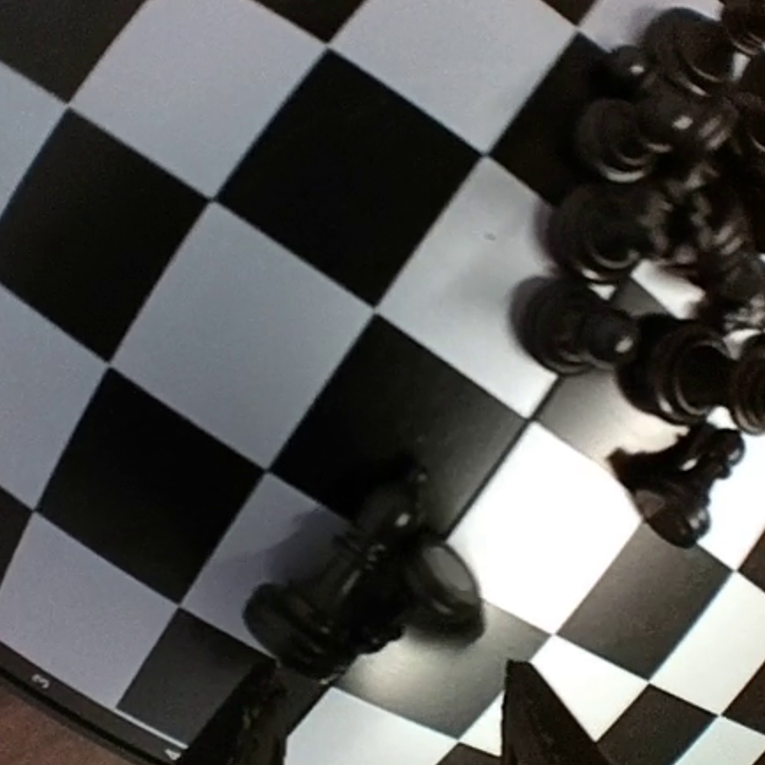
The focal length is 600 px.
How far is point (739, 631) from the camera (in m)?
0.115
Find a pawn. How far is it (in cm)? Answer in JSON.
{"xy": [594, 337], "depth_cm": 7.8}
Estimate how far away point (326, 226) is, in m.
0.091
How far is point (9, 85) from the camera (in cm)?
8.0
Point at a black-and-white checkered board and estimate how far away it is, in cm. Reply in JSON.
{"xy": [184, 258], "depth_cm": 8.9}
